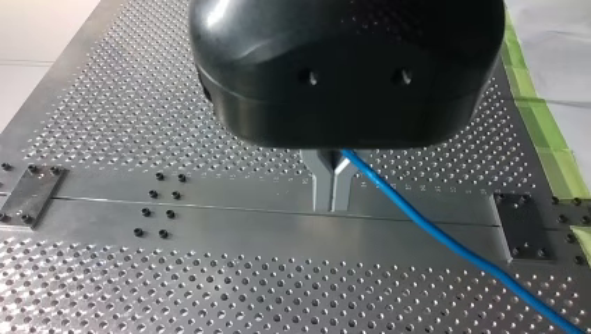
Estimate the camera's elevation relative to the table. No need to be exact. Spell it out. forty-four centimetres
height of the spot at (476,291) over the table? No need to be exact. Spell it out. zero centimetres
